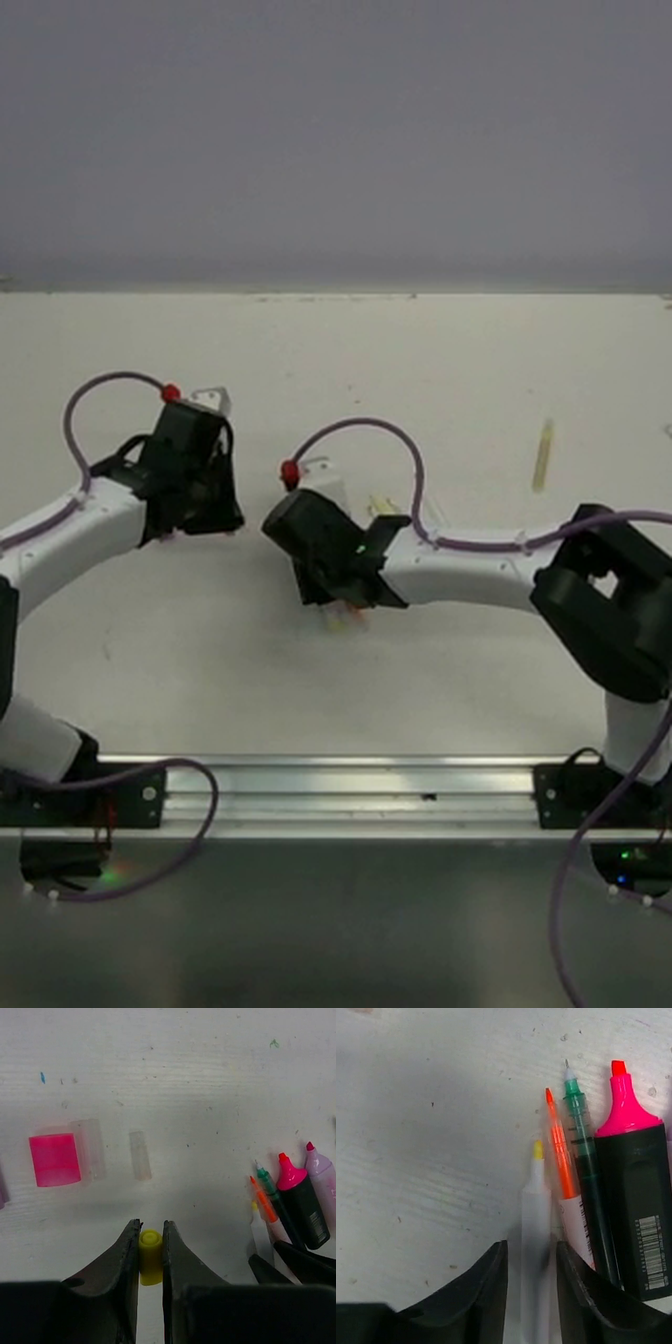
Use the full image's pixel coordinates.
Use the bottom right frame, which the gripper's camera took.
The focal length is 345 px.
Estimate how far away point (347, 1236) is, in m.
0.16
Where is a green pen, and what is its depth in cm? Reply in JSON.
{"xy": [584, 1164], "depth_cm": 13.9}
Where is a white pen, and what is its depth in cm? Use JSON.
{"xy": [534, 1243], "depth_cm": 15.2}
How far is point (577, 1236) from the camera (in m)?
0.15
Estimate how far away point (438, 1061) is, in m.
0.14
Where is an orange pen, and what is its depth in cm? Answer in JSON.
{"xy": [558, 1147], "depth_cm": 14.0}
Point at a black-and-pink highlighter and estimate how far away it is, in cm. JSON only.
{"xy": [638, 1208], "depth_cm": 13.6}
